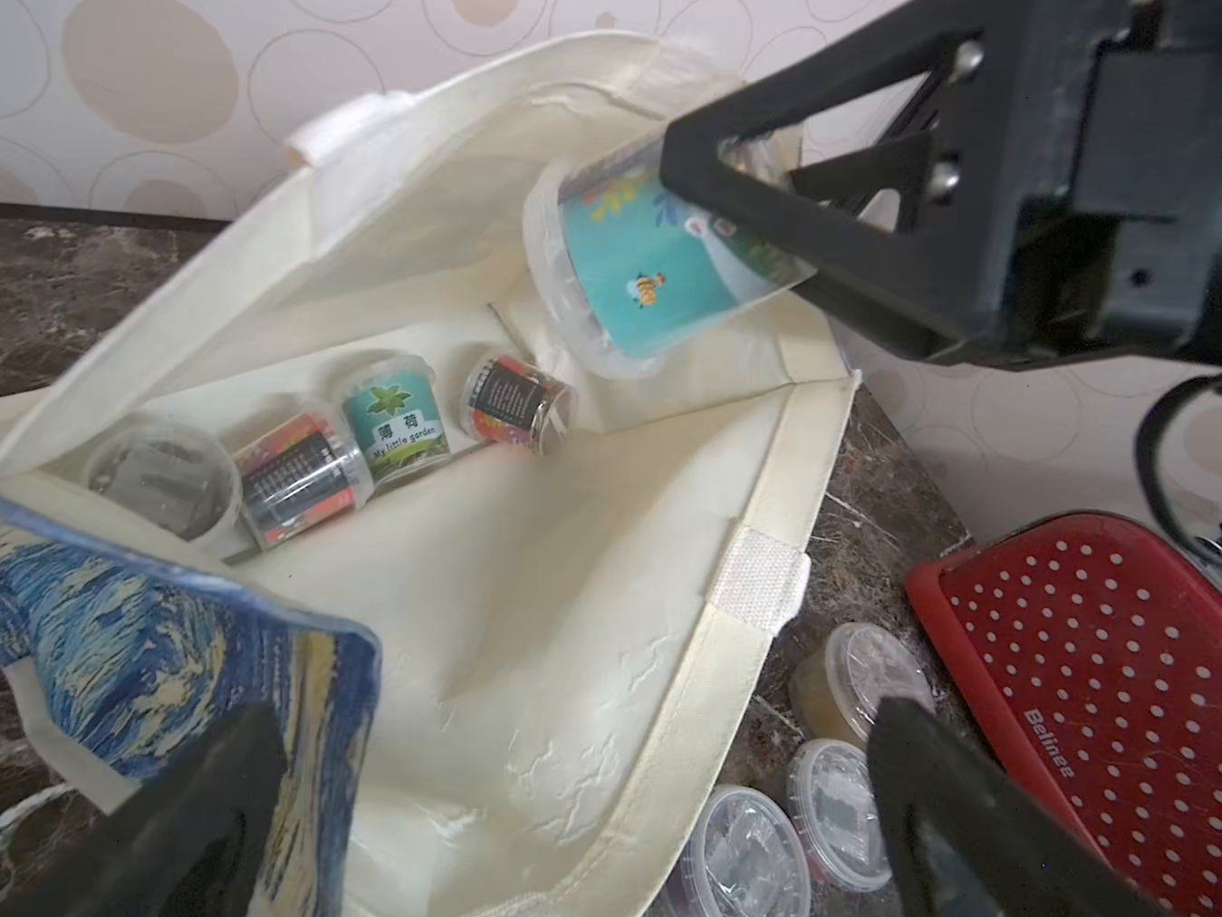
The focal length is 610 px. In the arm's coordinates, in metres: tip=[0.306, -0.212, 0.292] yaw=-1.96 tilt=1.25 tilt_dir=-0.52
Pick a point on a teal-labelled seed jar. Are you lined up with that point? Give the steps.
Teal-labelled seed jar: at (640, 261)
Where the gripper would land, going straight down: (344, 912)
Error right in the picture ~ 0.015 m
Error up in the picture ~ 0.108 m
Picture right, in the arm's axes = (cos(yaw), sin(yaw)) = (cos(-1.96), sin(-1.96)) = (-0.379, -0.925)
Picture up, in the arm's axes = (-sin(yaw), cos(yaw)) = (0.925, -0.379)
Move = error right * picture right + error up * picture up = 0.015 * (-0.379, -0.925) + 0.108 * (0.925, -0.379) = (0.094, -0.055) m
Goal = tip + move = (0.306, -0.212) + (0.094, -0.055) = (0.400, -0.267) m
Length of the move = sqrt(0.094**2 + (-0.055)**2) = 0.109 m
Lined up (within 0.02 m)? 0.109 >= 0.02, so no
